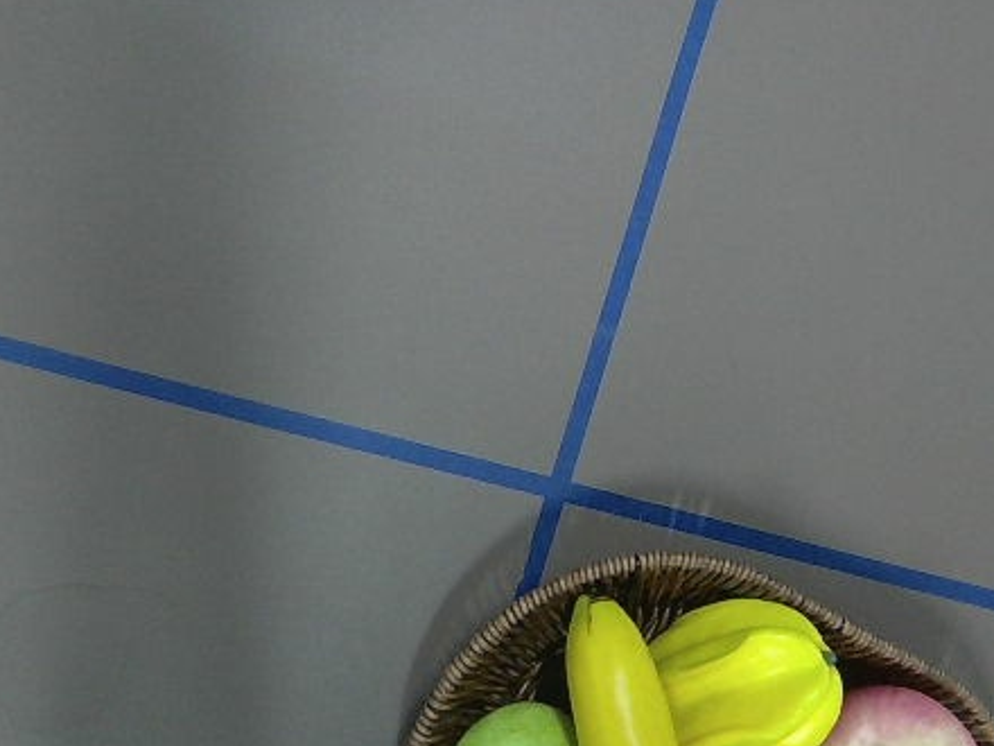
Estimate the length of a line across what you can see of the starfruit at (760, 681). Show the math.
Actual span: about 7.1 cm
Endpoints: (671, 707), (832, 661)
Span in pixels = sqrt((832 - 671)^2 + (707 - 661)^2) = 167 px
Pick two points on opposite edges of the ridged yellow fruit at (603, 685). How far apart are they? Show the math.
Actual span: about 3.6 cm
Endpoints: (570, 692), (657, 676)
Span in pixels = sqrt((657 - 570)^2 + (692 - 676)^2) = 88 px
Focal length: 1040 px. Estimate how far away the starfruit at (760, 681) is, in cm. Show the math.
Depth = focal length * actual span / span in pixels = 1040 * 7.1 / 167 = 44.2 cm
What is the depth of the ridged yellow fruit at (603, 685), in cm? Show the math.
Depth = focal length * actual span / span in pixels = 1040 * 3.6 / 88 = 42.5 cm
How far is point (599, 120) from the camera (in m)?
0.492
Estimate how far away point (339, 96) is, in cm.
47.2
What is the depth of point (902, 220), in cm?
51.8
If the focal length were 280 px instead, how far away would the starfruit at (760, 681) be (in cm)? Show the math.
Depth = focal length * actual span / span in pixels = 280 * 7.1 / 167 = 11.9 cm
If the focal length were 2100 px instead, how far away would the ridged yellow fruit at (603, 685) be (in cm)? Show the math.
Depth = focal length * actual span / span in pixels = 2100 * 3.6 / 88 = 85.9 cm
